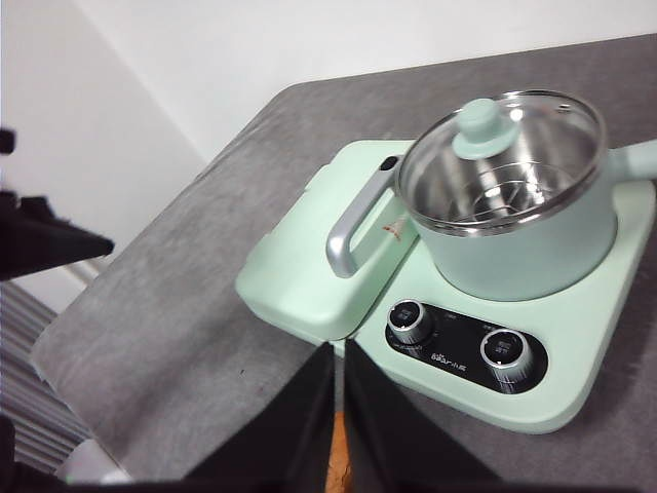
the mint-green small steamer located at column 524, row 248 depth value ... 33cm.
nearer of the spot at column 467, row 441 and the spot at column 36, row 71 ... The spot at column 467, row 441.
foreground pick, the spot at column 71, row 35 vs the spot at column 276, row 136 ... The spot at column 276, row 136.
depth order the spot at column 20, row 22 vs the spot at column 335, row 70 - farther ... The spot at column 20, row 22.
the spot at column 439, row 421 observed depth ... 39cm.
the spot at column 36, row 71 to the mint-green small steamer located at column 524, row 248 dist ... 147cm.
